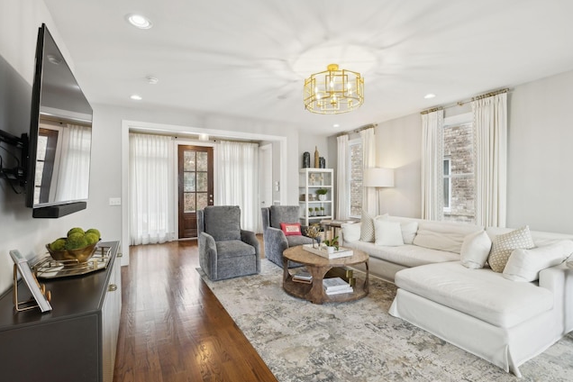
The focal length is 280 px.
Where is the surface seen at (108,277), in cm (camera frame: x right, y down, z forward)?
(-105, 51, 167)

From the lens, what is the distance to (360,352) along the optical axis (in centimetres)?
214

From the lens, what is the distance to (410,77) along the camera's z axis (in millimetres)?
3432

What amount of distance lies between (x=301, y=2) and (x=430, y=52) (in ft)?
4.95

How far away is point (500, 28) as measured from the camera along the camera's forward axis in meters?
2.36

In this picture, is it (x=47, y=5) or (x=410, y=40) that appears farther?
(x=410, y=40)

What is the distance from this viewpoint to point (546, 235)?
2.89 metres

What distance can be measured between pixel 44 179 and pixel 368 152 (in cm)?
534

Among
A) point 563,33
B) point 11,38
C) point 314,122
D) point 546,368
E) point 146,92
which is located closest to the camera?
point 11,38

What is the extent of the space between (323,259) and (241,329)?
1.13 metres

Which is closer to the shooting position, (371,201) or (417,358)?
(417,358)

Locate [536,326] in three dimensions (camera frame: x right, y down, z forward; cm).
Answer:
(185, 100, 209)

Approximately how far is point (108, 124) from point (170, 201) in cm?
254

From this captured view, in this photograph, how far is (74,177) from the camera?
205 cm

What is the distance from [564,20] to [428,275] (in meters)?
2.35

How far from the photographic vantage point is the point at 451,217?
4.53 metres

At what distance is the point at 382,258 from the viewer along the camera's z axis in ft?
12.2

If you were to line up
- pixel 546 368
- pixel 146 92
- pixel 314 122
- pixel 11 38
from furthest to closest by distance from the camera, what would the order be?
pixel 314 122, pixel 146 92, pixel 546 368, pixel 11 38

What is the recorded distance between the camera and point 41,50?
4.51 feet

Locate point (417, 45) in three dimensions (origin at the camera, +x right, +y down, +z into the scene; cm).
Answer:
(123, -136, 264)

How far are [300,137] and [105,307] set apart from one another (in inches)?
231

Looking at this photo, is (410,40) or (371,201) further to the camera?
(371,201)

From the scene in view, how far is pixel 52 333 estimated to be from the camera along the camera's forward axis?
1120 mm
